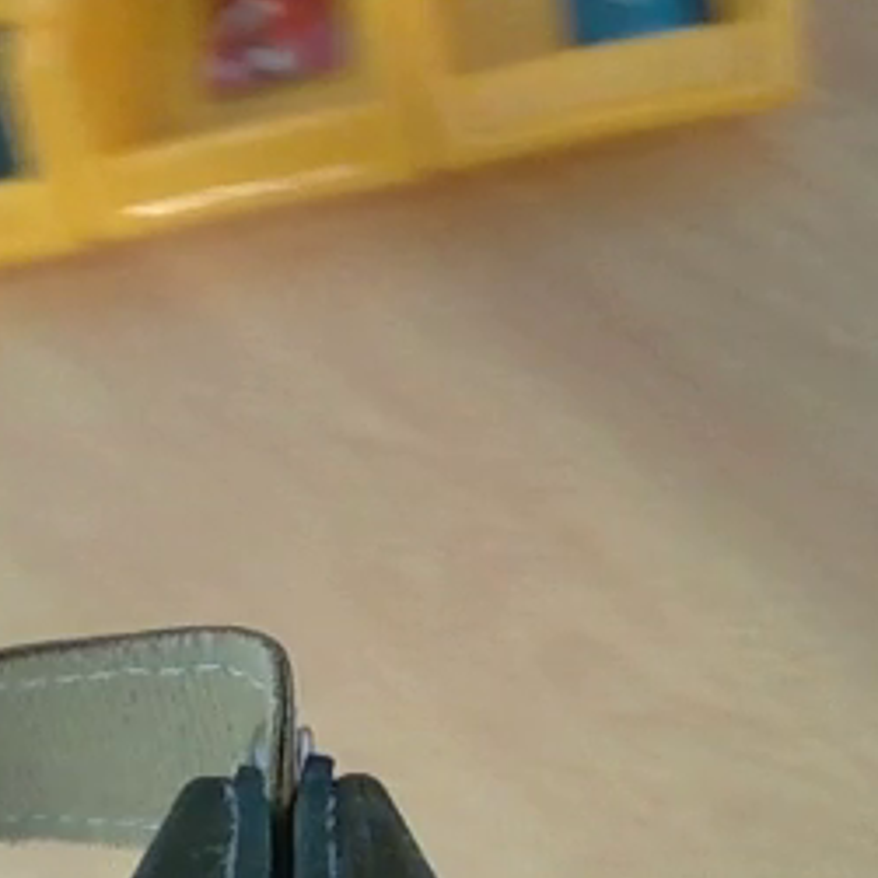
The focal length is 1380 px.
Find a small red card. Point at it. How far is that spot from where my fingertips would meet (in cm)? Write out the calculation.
Where the fingertips would meet: at (282, 844), depth ≈ 9.5 cm
Small red card: at (271, 33), depth ≈ 53.6 cm
Ahead = object depth − fingertip depth = 53.6 − 9.5 = 44.1 cm
Right of the fingertips ≈ -0.2 cm
Down from the fingertips ≈ -16.0 cm
Straight-line distance = √(ahead² + right² + down²) = √(44.1² + (-0.2)² + (-16.0)²) = 46.9 cm
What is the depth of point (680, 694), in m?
0.39
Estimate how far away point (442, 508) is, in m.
0.44
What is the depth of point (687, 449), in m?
0.42
